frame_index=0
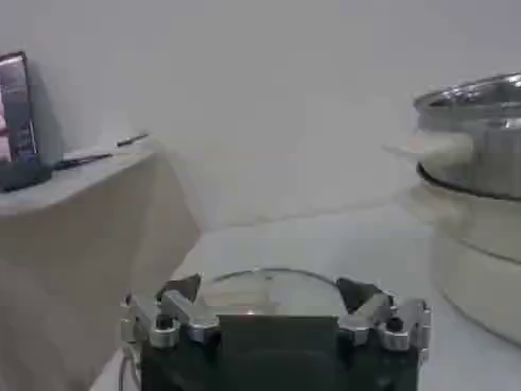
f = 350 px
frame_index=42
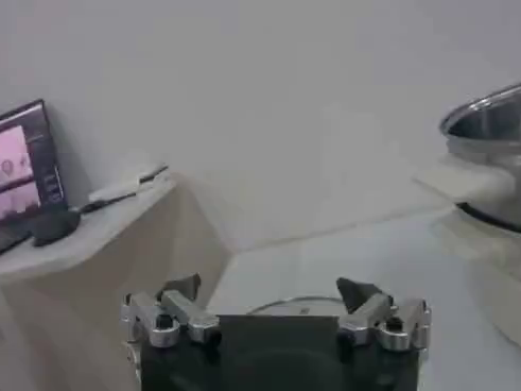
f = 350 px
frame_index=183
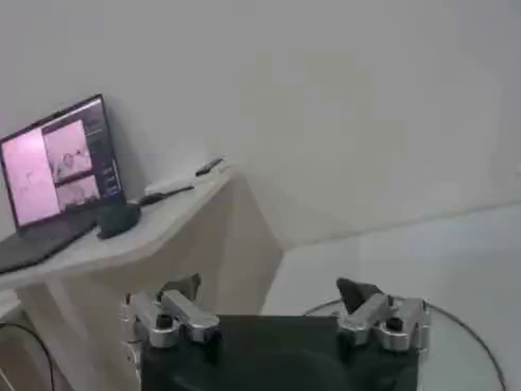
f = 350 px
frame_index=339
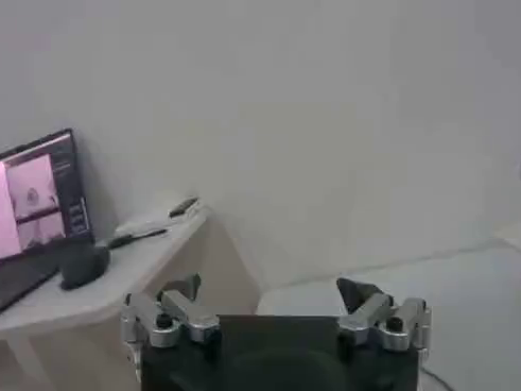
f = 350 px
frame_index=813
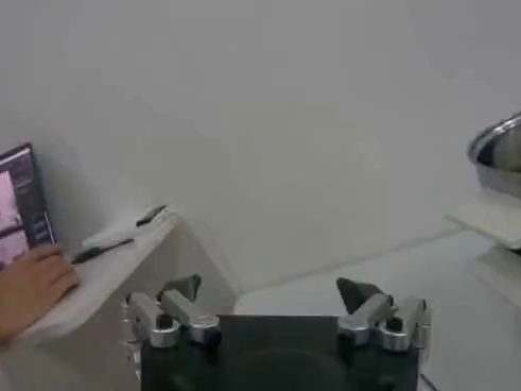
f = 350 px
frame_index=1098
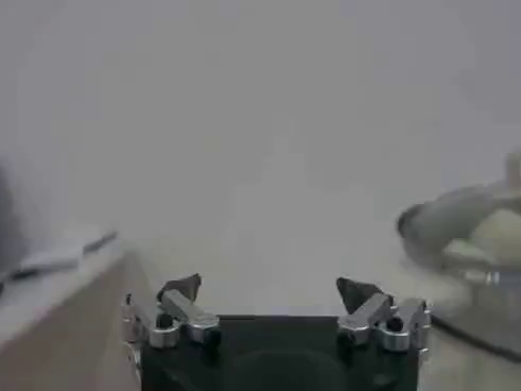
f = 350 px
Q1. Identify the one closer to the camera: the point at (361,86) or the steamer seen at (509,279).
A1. the steamer seen at (509,279)

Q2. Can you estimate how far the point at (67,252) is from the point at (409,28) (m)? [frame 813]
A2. 0.817 m

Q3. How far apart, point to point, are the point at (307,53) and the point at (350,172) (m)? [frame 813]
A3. 0.220 m

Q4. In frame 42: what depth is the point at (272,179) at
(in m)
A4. 0.726 m

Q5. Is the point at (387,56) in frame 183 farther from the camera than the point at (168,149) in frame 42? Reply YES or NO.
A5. NO

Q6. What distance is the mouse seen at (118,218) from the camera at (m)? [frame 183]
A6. 0.558 m

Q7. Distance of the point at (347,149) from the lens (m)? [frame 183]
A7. 0.679 m

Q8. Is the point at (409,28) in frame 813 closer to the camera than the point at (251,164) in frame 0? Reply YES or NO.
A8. YES

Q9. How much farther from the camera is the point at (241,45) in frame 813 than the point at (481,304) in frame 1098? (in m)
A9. 0.364 m

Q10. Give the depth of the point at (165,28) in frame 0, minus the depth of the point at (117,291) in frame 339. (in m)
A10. 0.247 m

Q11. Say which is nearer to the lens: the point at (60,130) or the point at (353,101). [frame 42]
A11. the point at (353,101)

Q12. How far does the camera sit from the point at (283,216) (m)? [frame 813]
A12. 0.686 m

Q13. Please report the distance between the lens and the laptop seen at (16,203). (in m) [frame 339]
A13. 0.779 m

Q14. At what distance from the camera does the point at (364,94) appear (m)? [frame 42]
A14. 0.644 m

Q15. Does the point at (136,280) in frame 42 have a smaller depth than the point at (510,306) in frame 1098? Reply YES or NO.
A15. NO

